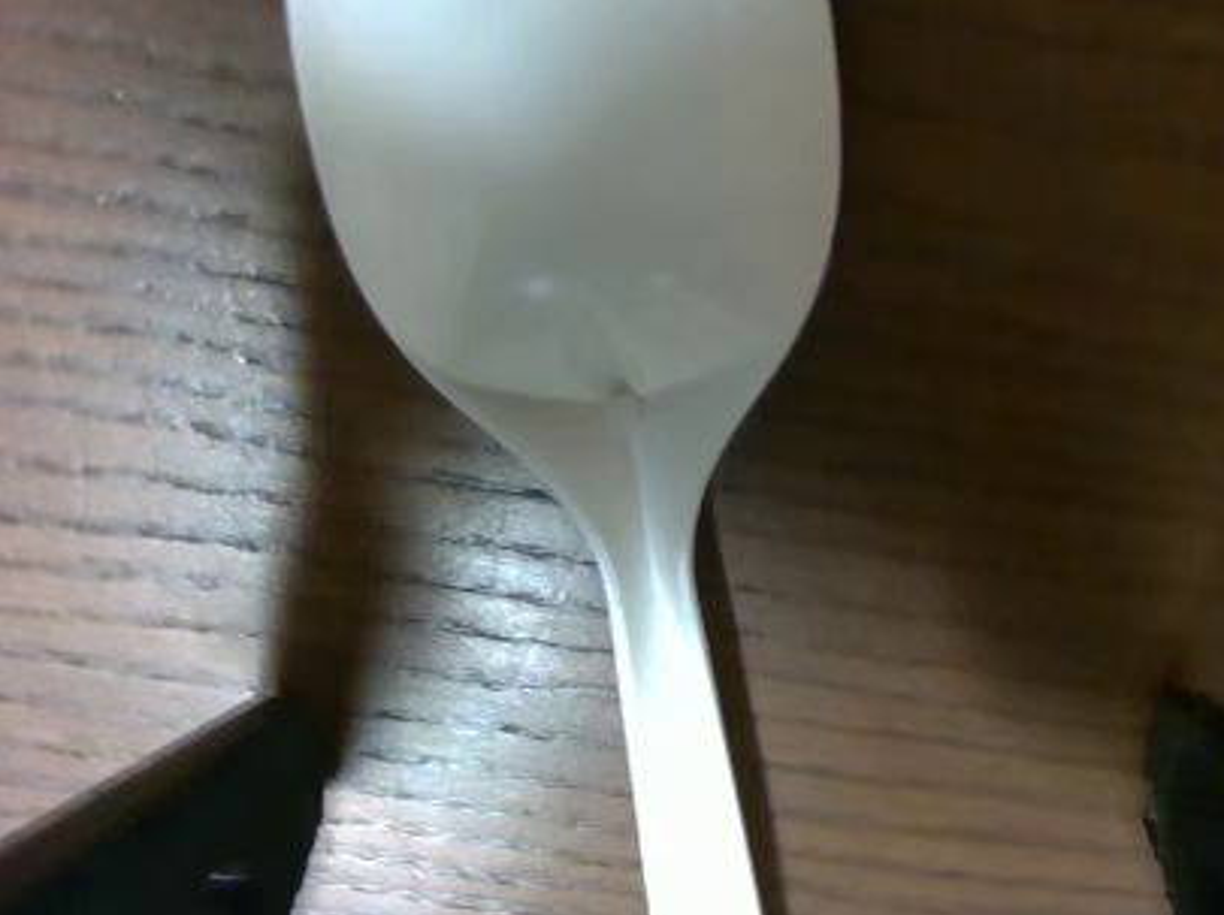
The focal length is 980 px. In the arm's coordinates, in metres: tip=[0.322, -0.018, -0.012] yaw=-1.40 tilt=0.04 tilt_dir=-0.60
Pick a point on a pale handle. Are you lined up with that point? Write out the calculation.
Pale handle: at (699, 868)
Spot straight below the gripper: (710, 762)
Gap right in the picture: about -0.002 m
Gap up in the picture: about -0.015 m
Picture right, in the arm's axes = (cos(yaw), sin(yaw)) = (cos(-1.40), sin(-1.40)) = (0.170, -0.985)
Picture up, in the arm's axes = (-sin(yaw), cos(yaw)) = (0.985, 0.170)
Move = gap right * picture right + gap up * picture up = -0.002 * (0.170, -0.985) + (-0.015) * (0.985, 0.170) = (-0.015, -0.001) m
Target = tip + move = (0.322, -0.018) + (-0.015, -0.001) = (0.307, -0.019) m
Distance to move = sqrt((-0.015)^2 + (-0.001)^2) = 0.015 m
Lined up (within 0.02 m)? 0.015 < 0.02, so yes
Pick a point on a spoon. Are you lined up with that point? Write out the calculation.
Spoon: at (563, 52)
Spot straight below the gripper: (710, 762)
Gap right in the picture: about -0.011 m
Gap up in the picture: about 0.066 m
Picture right, in the arm's axes = (cos(yaw), sin(yaw)) = (cos(-1.40), sin(-1.40)) = (0.170, -0.985)
Picture up, in the arm's axes = (-sin(yaw), cos(yaw)) = (0.985, 0.170)
Move = gap right * picture right + gap up * picture up = -0.011 * (0.170, -0.985) + 0.066 * (0.985, 0.170) = (0.063, 0.022) m
Target = tip + move = (0.322, -0.018) + (0.063, 0.022) = (0.385, 0.004) m
Distance to move = sqrt(0.063^2 + 0.022^2) = 0.067 m
Lined up (within 0.02 m)? 0.067 >= 0.02, so no
